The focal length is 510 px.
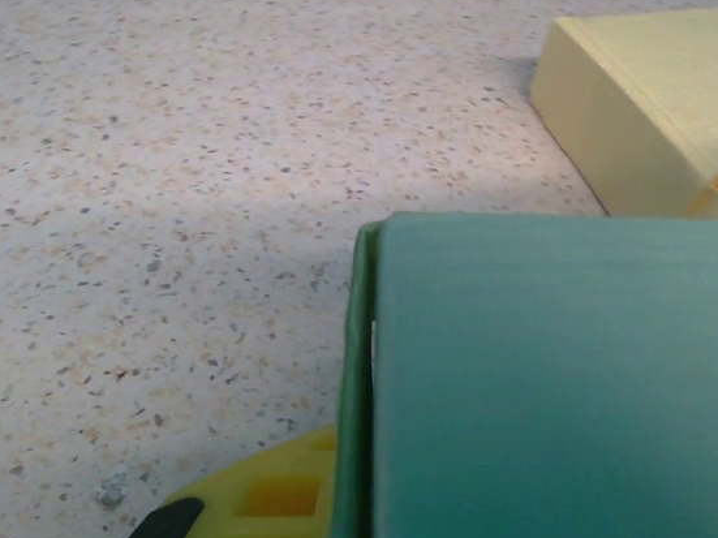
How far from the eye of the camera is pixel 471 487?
0.059 m

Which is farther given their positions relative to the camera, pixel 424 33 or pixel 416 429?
pixel 424 33

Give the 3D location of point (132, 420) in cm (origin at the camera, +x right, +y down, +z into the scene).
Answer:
(-6.2, 4.2, 14.1)

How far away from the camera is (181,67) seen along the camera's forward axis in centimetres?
24.1

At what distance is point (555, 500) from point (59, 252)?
0.569ft

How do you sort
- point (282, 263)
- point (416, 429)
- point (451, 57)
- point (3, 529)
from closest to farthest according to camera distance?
1. point (416, 429)
2. point (3, 529)
3. point (282, 263)
4. point (451, 57)

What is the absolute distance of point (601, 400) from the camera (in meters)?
0.069

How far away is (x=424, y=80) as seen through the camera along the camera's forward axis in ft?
0.798

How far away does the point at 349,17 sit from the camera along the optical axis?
276 mm

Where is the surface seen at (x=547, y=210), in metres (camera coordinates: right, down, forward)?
(0.073, -0.023, 0.194)

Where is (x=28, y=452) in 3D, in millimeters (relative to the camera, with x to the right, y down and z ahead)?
(-87, 48, 135)

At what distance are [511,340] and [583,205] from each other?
0.464 feet

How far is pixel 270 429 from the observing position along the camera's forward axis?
0.141m

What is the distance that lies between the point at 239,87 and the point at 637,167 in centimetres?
17.1

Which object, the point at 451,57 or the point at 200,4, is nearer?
the point at 451,57

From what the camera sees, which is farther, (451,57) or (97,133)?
(451,57)

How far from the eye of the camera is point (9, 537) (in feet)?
0.405

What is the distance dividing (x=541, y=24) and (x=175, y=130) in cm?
21.0

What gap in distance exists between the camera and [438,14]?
0.282 m

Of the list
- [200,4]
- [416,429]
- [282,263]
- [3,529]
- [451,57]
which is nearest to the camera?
[416,429]

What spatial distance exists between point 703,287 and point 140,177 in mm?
186

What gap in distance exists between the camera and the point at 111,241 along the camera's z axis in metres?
0.177
